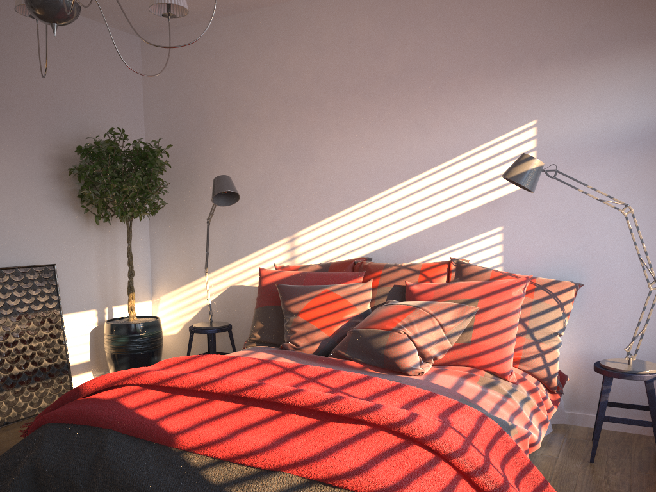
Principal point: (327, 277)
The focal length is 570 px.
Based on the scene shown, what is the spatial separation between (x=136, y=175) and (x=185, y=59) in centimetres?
129

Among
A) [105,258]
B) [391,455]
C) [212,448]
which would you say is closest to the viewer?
[391,455]

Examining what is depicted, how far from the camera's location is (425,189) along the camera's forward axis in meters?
3.82

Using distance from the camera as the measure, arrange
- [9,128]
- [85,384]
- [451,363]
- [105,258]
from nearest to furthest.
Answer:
[85,384] < [451,363] < [9,128] < [105,258]

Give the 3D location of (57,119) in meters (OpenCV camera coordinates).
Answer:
(-2.02, -1.18, 4.25)

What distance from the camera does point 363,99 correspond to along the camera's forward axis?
3.98 m

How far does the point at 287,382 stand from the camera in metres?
2.38

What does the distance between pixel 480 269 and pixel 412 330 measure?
0.82 m

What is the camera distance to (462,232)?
3.73 metres

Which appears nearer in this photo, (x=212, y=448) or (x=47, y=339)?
(x=212, y=448)

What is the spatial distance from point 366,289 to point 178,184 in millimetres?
2199

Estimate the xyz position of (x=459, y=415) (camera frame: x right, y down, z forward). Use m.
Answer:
(0.48, 0.51, 2.09)

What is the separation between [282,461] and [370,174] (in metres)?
2.58

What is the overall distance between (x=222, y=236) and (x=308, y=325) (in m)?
1.69

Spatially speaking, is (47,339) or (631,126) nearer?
(631,126)

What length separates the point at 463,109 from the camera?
366 centimetres

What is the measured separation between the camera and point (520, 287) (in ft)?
10.1

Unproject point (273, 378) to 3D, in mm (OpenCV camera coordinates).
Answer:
(-232, 436, 2430)

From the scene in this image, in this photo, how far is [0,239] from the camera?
3.89 metres

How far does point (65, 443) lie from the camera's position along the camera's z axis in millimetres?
2253

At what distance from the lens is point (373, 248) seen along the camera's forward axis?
404cm

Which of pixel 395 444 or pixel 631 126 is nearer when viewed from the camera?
pixel 395 444

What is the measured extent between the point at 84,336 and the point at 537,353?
3.39 meters
